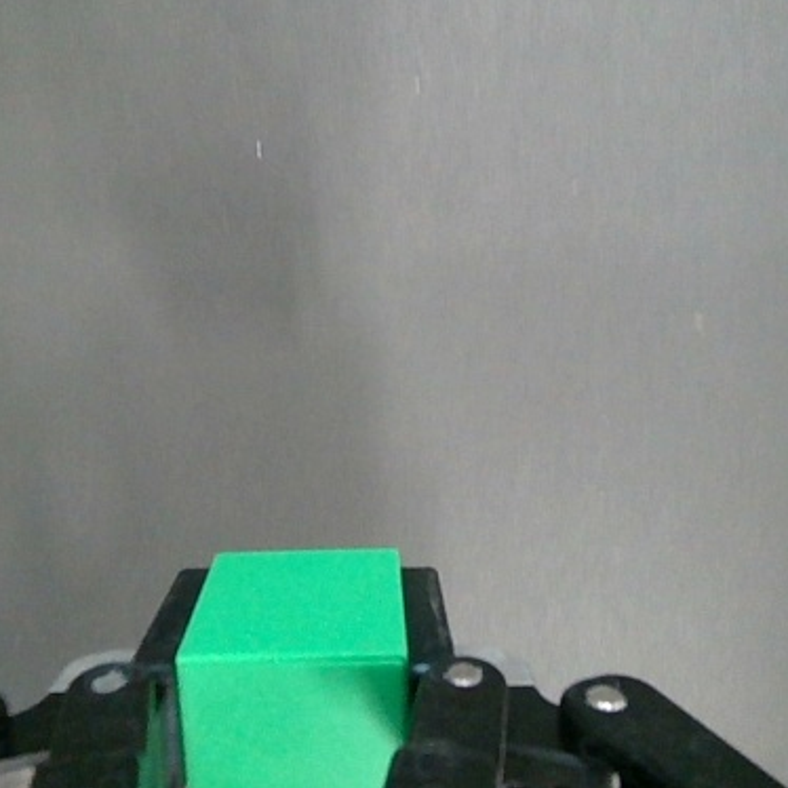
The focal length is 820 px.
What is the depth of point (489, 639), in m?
0.263
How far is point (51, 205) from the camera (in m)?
0.234
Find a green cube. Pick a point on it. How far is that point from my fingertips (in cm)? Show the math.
Where the fingertips would meet: pixel (309, 650), depth ≈ 16.4 cm
Green cube: pixel (291, 660), depth ≈ 11.9 cm
Ahead = object depth - fingertip depth = 11.9 - 16.4 = -4.5 cm
Right of the fingertips ≈ 0.0 cm
Down from the fingertips ≈ -1.6 cm
Straight-line distance = √(ahead² + right² + down²) = √((-4.5)² + 0.0² + (-1.6)²) = 4.8 cm
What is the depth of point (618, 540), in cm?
25.5
